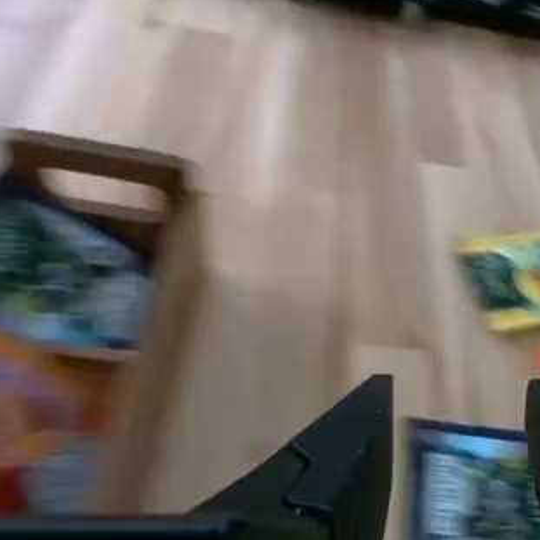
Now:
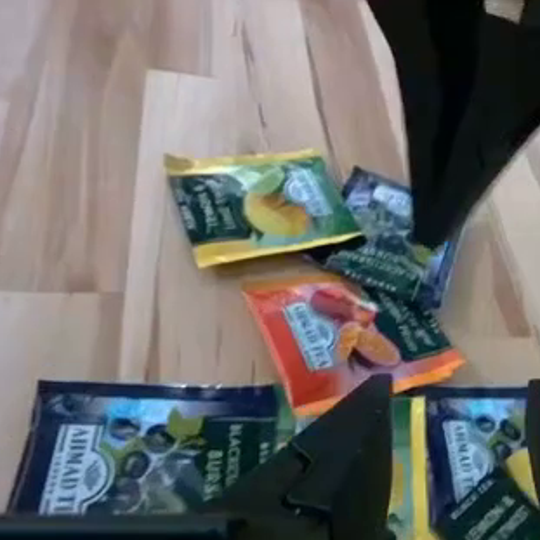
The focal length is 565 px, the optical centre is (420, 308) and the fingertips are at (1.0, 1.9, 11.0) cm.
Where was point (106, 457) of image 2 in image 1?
[461, 480]
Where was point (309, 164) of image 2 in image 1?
out of view
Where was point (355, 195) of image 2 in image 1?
out of view
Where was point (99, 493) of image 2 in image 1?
[464, 508]
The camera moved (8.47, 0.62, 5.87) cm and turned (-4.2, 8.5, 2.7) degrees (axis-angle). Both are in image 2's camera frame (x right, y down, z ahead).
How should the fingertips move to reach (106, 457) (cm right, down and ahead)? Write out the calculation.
Same point in image 1: (461, 480)
Lens distortion: small
Corrected for the turn = (461, 480) rotated by (4.2, -8.5, -2.7) degrees = (384, 435)
Shift in x = 384 − 106 = 278 px
Pixels from centre = 384 − 420 = -36 px
Depth = (focal length × move right − pixels from centre × move ahead) ÷ shift = (565 × 8.47 − (-36) × 5.87) ÷ 278 = (4785.55 − (-211.32)) ÷ 278 = 4996.87 ÷ 278 = 18.0 cm
Right of the camera = (x − centre x) × depth ÷ focal length = (106 − 420) × 18.0 ÷ 565 = -10.0 cm
Down from the camera = (y − centre y) × depth ÷ focal length = (457 − 308) × 18.0 ÷ 565 = 4.7 cm
From the fingertips = (right, down, depth) − fingertips = (-10.0, 4.7, 18.0) − (1.0, 1.9, 11.0) = (-11.0, 2.8, 7.0) cm
If I closed now, would that point be between the fingertips? no
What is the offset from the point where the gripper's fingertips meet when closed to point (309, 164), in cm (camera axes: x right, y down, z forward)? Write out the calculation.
Same point in image 1: out of view, so can't triangulate
Estimated depth ≈ 28.6 cm
Right of the camera = (x − centre x) × depth ÷ focal length = (309 − 420) × 28.6 ÷ 565 = -5.6 cm
Down from the camera = (y − centre y) × depth ÷ focal length = (164 − 308) × 28.6 ÷ 565 = -7.3 cm
From the fingertips = (right, down, depth) − fingertips = (-5.6, -7.3, 28.6) − (1.0, 1.9, 11.0) = (-6.6, -9.2, 17.6) cm
If I closed now, would that point be between the fingertips? no
